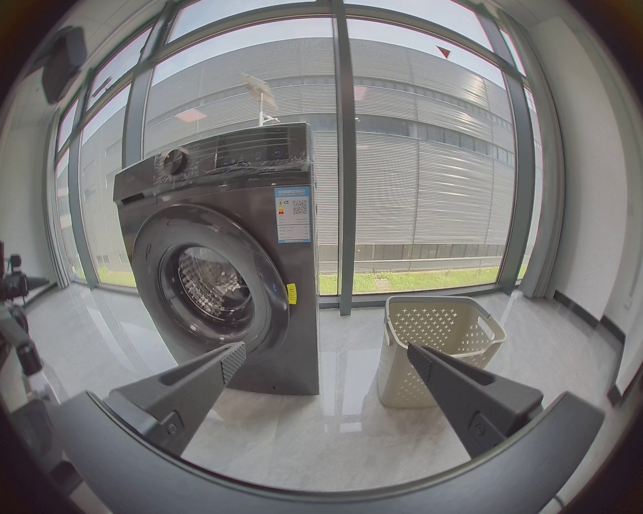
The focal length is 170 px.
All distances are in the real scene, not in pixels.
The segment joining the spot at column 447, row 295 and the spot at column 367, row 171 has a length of 104.8 centimeters.
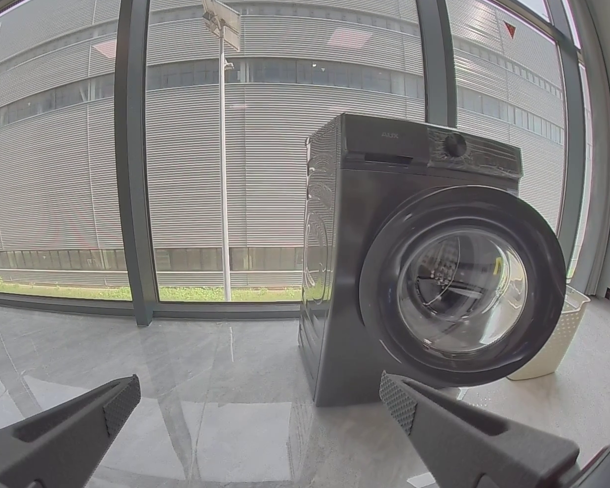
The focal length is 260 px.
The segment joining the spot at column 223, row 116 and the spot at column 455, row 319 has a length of 116.4 centimeters.
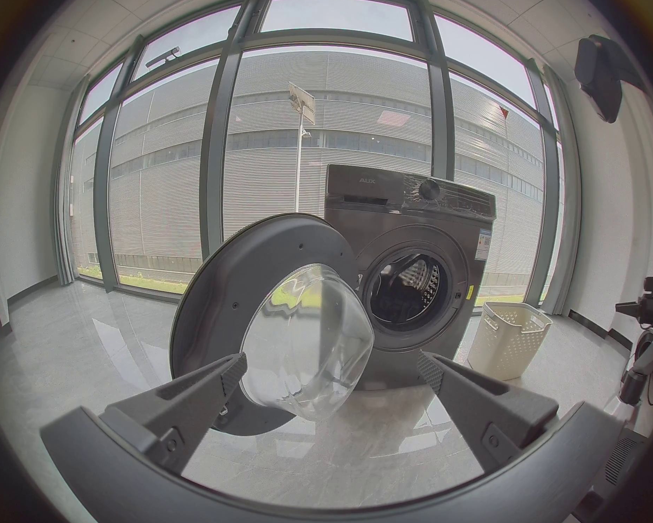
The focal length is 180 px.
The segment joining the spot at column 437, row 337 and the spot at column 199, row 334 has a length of 73.6 centimeters.
